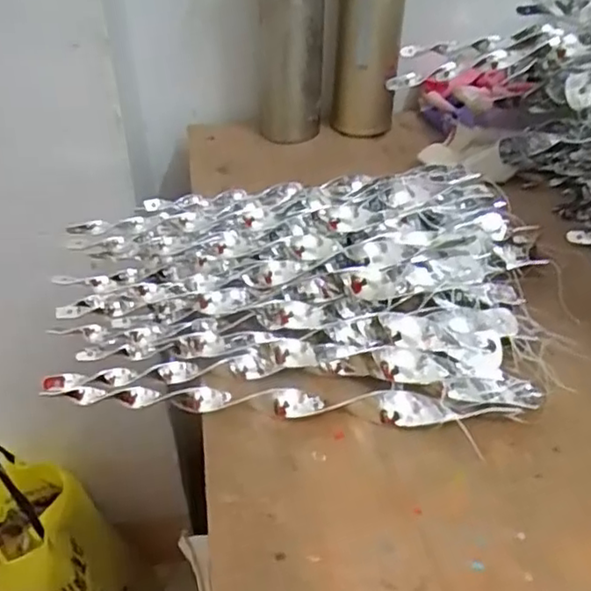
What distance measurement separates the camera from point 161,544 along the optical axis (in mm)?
1055

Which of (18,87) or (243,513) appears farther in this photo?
(18,87)

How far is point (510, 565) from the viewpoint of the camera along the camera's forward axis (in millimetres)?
336

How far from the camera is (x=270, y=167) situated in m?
0.675

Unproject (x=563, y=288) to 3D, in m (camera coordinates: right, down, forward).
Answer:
(0.201, -0.006, 0.500)

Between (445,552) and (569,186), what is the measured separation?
0.403m

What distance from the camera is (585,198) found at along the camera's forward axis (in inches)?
23.21

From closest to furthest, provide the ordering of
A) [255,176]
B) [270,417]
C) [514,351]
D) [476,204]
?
[270,417]
[514,351]
[476,204]
[255,176]

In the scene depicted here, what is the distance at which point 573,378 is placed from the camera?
43.5 centimetres

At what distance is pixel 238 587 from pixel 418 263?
232 millimetres

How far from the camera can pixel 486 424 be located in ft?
1.312

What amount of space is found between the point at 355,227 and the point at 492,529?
0.704ft

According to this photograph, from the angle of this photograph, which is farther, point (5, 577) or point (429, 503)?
point (5, 577)

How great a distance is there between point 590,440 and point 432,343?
0.348 feet

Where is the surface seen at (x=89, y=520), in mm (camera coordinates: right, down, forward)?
(-278, 302, 871)

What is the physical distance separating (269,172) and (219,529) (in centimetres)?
41.5

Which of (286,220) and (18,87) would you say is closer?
(286,220)

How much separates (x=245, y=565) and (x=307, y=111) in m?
0.496

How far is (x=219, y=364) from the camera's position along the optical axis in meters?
0.417

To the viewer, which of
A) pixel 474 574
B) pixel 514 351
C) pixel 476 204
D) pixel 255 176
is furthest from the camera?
pixel 255 176

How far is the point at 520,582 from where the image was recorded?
1.084ft

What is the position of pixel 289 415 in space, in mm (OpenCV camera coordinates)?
(-4, 72, 394)

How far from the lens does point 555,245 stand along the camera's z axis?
1.784ft
